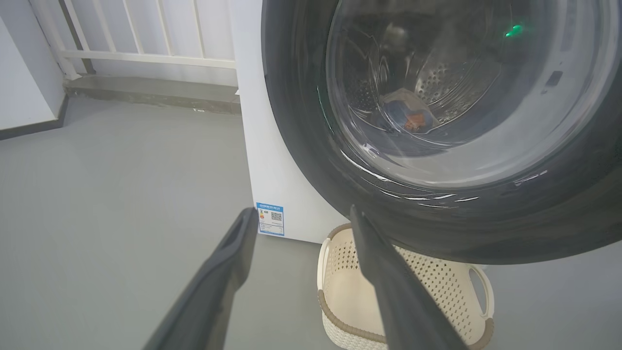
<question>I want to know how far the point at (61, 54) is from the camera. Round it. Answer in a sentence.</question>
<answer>From the lens, the point at (61, 54) is about 1.22 m away.</answer>
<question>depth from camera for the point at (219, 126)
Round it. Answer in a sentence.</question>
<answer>The point at (219, 126) has a depth from the camera of 1.17 m.</answer>
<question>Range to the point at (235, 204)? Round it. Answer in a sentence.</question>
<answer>The point at (235, 204) has a depth from the camera of 0.76 m.</answer>
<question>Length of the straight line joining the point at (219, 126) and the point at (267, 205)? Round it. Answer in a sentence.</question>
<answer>Measured point to point, the point at (219, 126) and the point at (267, 205) are 0.78 m apart.</answer>
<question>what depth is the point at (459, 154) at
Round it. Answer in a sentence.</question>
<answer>The point at (459, 154) sits 0.43 m from the camera.</answer>
